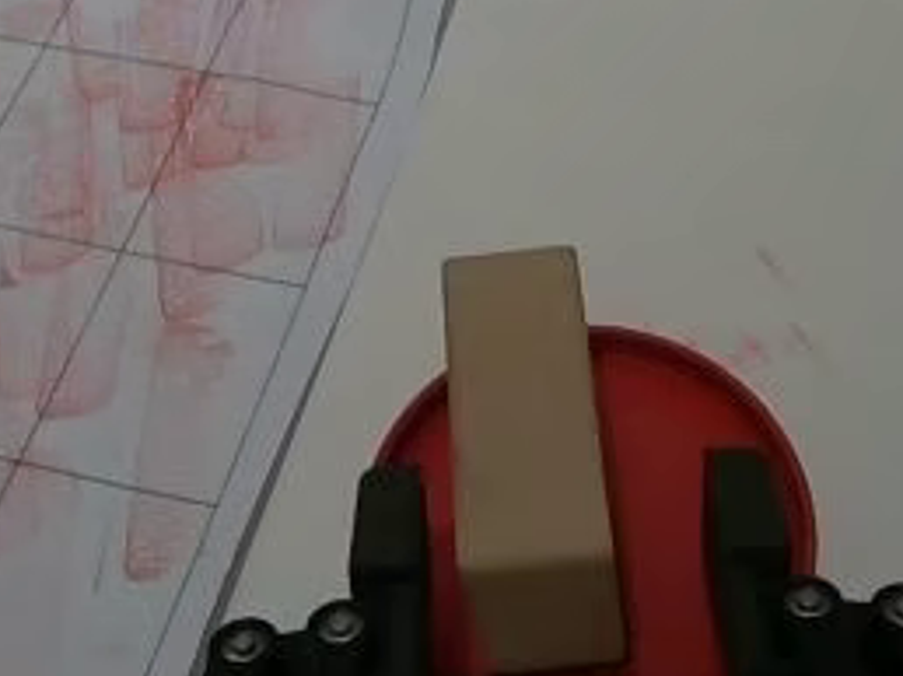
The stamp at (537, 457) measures 0.7 in across.
